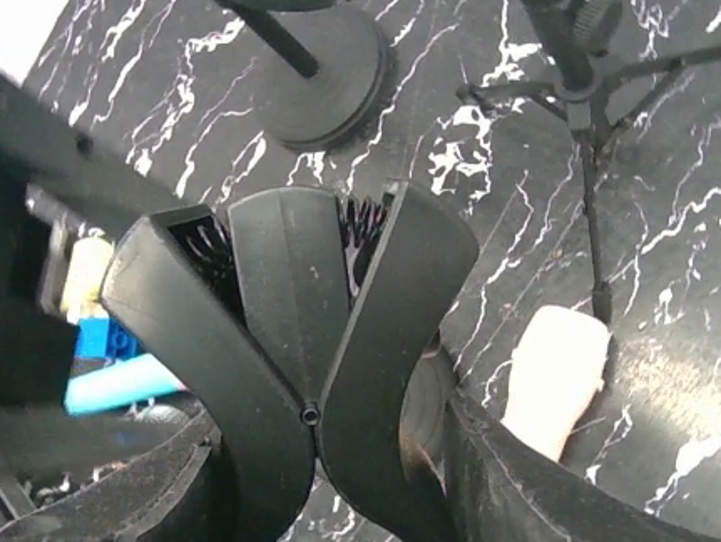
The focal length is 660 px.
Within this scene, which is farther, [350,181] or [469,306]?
[350,181]

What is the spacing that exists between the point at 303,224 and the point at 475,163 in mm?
345

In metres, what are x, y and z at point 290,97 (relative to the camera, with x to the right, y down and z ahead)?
(-0.053, -0.129, 0.501)

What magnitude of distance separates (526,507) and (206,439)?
0.054 m

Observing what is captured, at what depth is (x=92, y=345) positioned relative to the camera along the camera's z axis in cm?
51.8

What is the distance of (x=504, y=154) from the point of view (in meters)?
0.427

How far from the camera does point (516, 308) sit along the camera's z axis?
0.399 metres

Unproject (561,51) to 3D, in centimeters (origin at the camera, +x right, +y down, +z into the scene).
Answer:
(8.8, -9.6, 29.4)

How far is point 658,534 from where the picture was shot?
0.222 ft

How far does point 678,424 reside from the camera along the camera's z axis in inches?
13.45

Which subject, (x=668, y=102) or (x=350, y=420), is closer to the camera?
(x=350, y=420)

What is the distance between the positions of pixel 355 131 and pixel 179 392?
0.237m

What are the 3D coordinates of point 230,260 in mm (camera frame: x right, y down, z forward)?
(-22, -2, 111)

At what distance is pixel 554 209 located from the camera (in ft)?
1.320

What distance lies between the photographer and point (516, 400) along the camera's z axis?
1.159 ft

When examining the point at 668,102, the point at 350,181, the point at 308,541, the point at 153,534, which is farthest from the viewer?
the point at 350,181

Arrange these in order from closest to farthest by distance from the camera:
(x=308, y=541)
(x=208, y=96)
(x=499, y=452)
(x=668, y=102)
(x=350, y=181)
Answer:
1. (x=499, y=452)
2. (x=668, y=102)
3. (x=308, y=541)
4. (x=350, y=181)
5. (x=208, y=96)

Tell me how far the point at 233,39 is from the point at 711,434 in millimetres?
469

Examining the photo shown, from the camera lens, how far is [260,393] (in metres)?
0.104

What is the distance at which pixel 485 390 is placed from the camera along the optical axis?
395 mm

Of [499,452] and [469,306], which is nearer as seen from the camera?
[499,452]

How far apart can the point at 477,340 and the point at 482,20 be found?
220 millimetres
